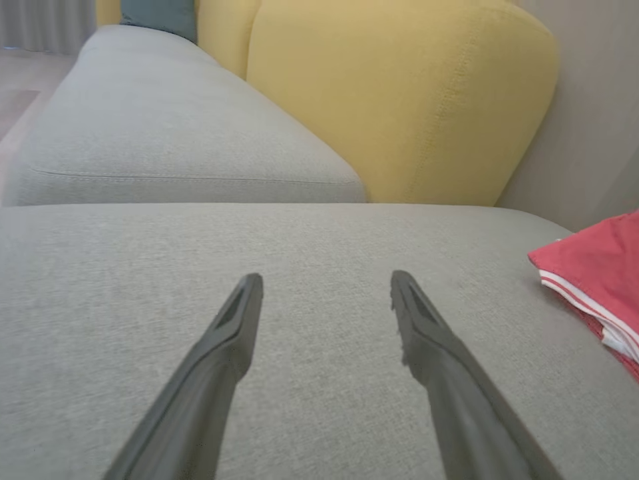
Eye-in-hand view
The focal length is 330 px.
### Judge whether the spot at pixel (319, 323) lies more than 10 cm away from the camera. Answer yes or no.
yes

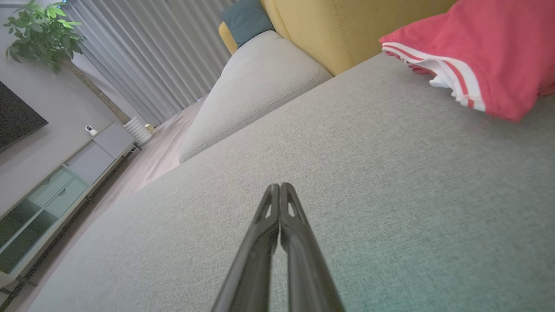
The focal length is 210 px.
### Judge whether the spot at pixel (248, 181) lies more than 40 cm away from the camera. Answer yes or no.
no

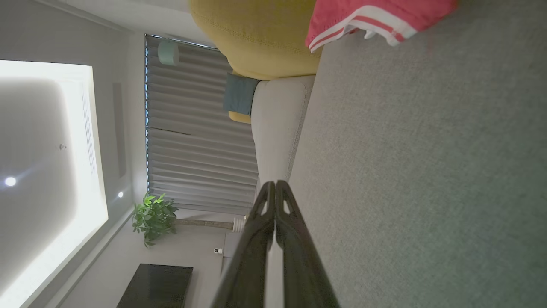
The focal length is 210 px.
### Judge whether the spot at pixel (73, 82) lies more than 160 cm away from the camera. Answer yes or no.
yes

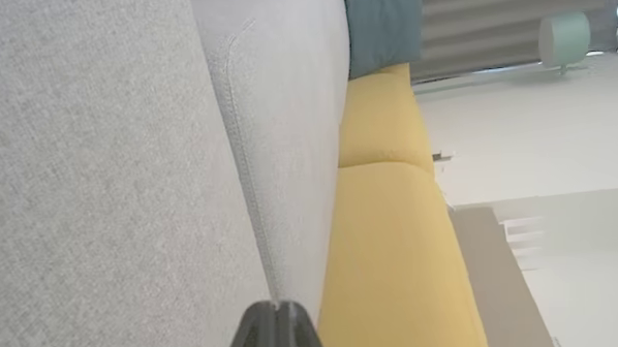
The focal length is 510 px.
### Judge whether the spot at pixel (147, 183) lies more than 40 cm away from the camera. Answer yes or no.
no

